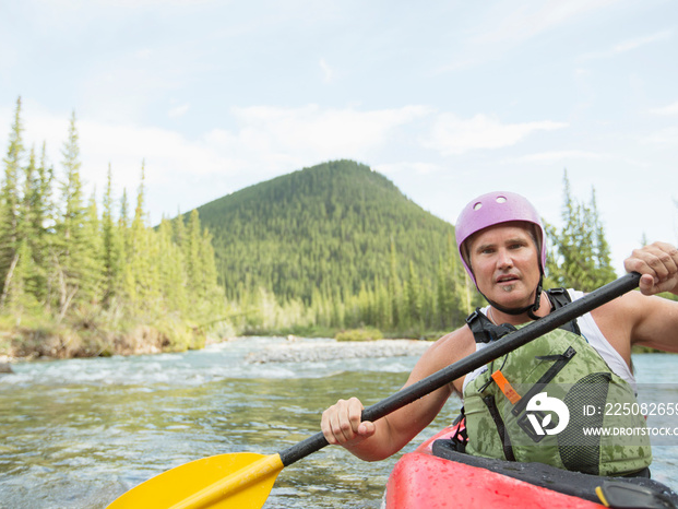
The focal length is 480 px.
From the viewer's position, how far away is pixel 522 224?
8.49ft

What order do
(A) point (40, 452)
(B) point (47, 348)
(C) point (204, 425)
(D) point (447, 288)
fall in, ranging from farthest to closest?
(D) point (447, 288)
(B) point (47, 348)
(C) point (204, 425)
(A) point (40, 452)

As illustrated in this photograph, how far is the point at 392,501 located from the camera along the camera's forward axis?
7.31 feet

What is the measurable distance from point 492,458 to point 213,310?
6221 cm

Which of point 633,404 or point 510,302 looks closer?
point 633,404

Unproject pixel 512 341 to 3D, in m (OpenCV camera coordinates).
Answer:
(0.84, 0.42, 2.33)

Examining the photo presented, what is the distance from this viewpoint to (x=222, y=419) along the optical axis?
7.53 metres

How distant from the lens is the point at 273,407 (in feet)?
28.5

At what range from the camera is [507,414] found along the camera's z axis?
7.43 feet

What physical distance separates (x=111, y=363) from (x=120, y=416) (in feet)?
48.6

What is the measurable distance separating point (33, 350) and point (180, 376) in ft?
43.1

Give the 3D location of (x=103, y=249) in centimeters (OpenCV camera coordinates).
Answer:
(-2001, -41, 4052)

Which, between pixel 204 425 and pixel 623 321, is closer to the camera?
pixel 623 321

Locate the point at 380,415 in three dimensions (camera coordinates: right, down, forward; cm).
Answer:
(22, 86, 257)

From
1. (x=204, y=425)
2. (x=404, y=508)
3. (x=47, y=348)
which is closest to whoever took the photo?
(x=404, y=508)

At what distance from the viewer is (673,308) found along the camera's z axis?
235 cm

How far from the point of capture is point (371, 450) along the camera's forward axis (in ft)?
8.99

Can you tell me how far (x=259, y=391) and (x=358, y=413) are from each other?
9.43 m

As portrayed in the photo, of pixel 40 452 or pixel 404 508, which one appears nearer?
pixel 404 508

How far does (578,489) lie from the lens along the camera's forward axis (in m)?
1.72

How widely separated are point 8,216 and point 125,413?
112ft

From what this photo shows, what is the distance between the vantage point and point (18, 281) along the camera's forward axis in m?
32.7

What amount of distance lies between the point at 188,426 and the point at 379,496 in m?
4.01
